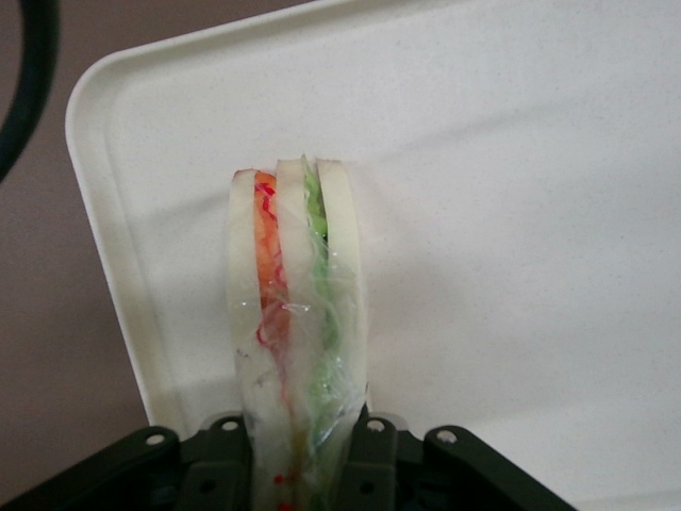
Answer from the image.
(1) Who's closer to the camera, the sandwich near (294,309) or the spot at pixel (113,230)?
Solution: the sandwich near (294,309)
(2) Please verify whether the lens is less than 10 cm from the spot at pixel (621,451).
Solution: nope
(3) Length of the straight line joining the spot at pixel (621,451) and the sandwich near (294,309)? A rough figure will do.
Solution: 18 cm
(4) Give me the depth of the spot at pixel (522,236). A rough figure will do.
Solution: 18 cm
(5) Estimate the camera's range to the spot at pixel (360,88). A rough figure will do.
Solution: 18 cm
(6) Of the spot at pixel (368,458) and the spot at pixel (554,443), which sits deeper in the scene?
Solution: the spot at pixel (554,443)
(7) How much distance separates the camera from the spot at pixel (592,404)? A rough figure will do.
Solution: 19 cm
